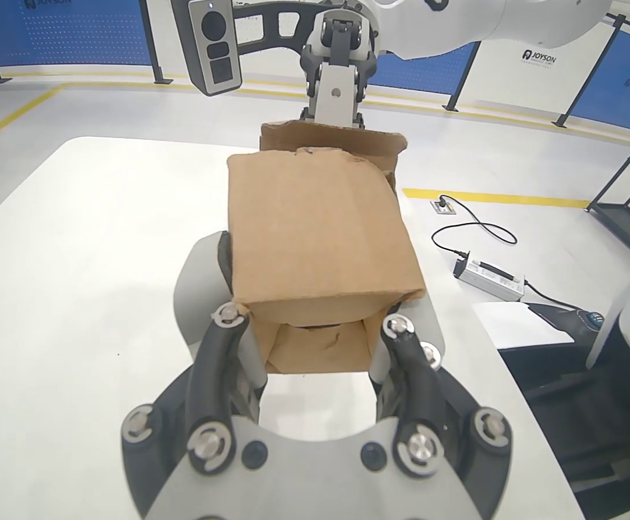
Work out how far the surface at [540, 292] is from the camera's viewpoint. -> 1.212 m or so.
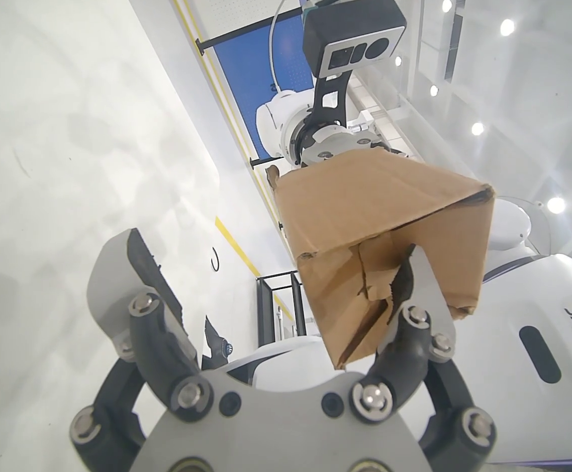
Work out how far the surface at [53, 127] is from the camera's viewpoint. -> 0.191 m or so.
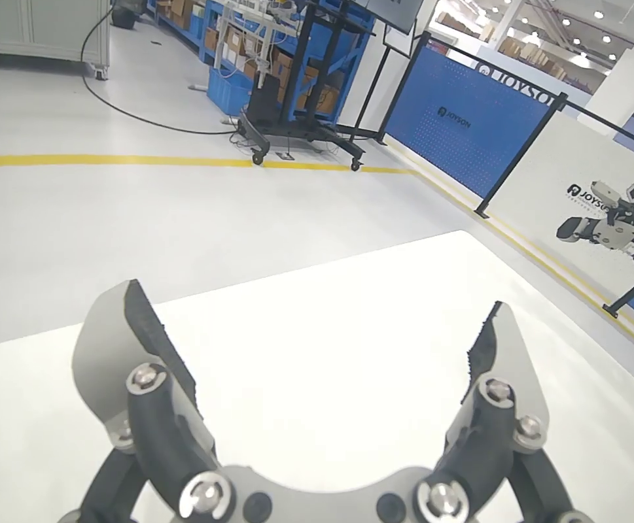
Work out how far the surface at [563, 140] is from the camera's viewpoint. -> 2.555 m or so.
